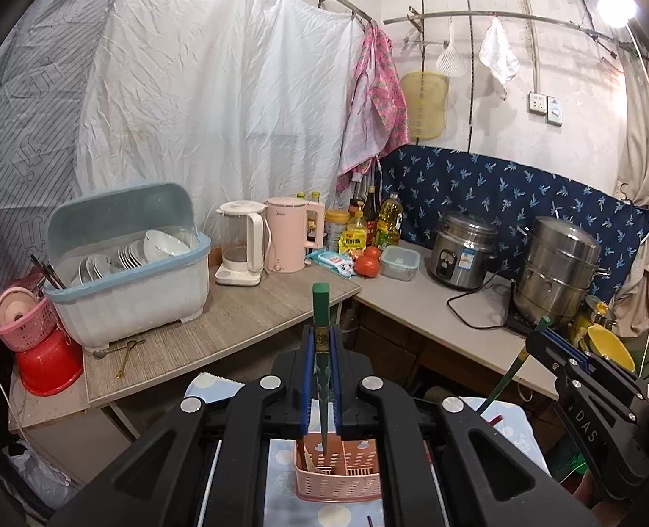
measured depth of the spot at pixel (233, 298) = 69.3 cm
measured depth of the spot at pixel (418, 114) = 116.1 cm
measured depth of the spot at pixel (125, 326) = 42.5 cm
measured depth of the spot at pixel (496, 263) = 104.6 cm
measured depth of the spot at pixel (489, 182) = 94.1 cm
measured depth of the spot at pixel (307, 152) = 100.5 cm
